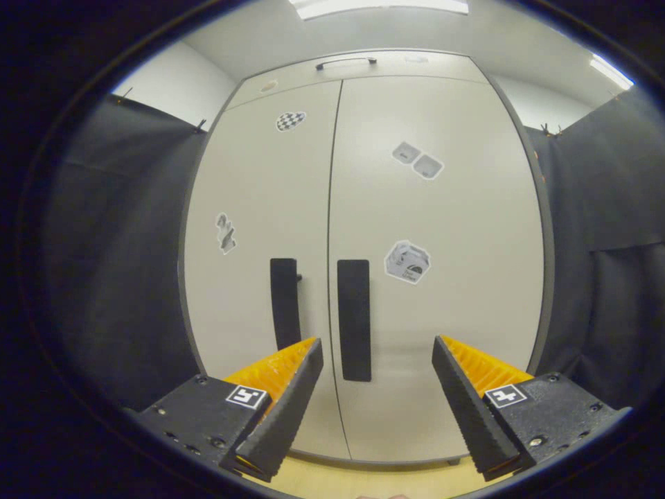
What's the distance to the point at (325, 328) from the camera position? I need it in cm. -> Around 24.0 cm
How much distance lies between the point at (547, 272) and the point at (325, 328), point to point? I need it in cm. -> Around 27.0 cm
Depth of the point at (334, 342) from the viewer? I need it in cm. -> Around 23.6 cm
How far is the point at (420, 414) from the point at (334, 342)? I need it in cm. -> Around 16.8 cm
What depth does the camera see the point at (420, 414) at? I need it in cm. -> Around 19.9 cm
Give the 3D distance separating the point at (267, 367) and the point at (501, 120). I need it in cm. -> Around 38.7 cm
